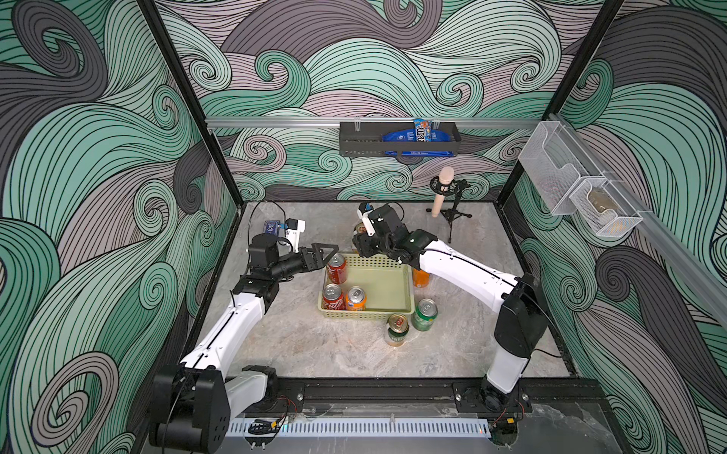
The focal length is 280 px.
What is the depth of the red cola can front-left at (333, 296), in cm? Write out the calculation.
Physical span ≈ 8.2 cm
Opposite edges: (333, 283), (333, 310)
Span in pixels = 310 - 283 = 27 px
Depth = focal length * physical span / span in pixels = 280 * 8.2 / 27 = 85.0 cm
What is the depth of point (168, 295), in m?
0.817
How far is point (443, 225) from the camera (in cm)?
115.5
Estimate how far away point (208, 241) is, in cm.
103.5
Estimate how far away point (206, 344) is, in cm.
45.8
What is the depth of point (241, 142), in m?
1.055
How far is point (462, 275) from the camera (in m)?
0.522
